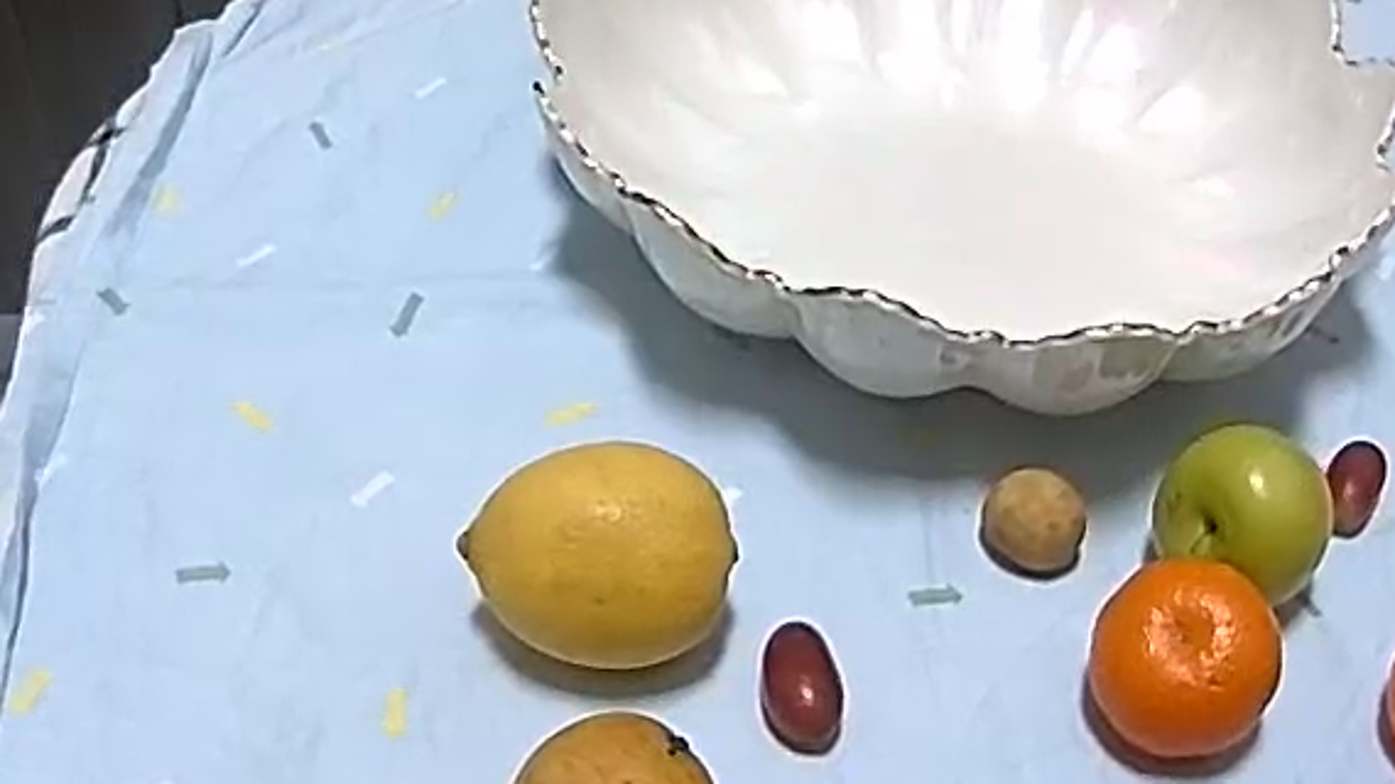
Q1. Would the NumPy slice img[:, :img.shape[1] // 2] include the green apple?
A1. No.

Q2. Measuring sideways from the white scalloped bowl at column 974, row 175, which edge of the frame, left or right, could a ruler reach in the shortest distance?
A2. Right.

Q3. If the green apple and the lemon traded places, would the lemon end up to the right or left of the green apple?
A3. Right.

